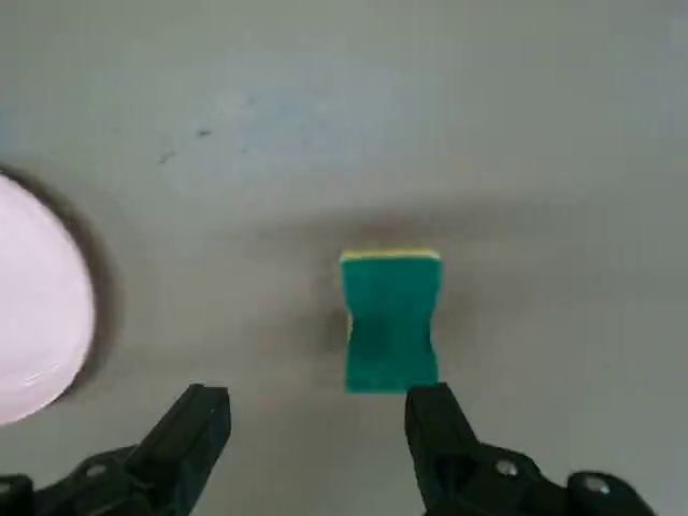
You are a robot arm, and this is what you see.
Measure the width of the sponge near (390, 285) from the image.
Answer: Approx. 5.8 cm
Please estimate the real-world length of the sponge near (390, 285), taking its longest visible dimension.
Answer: Approx. 10.4 cm
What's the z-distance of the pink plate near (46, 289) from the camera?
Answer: Approx. 30.7 cm
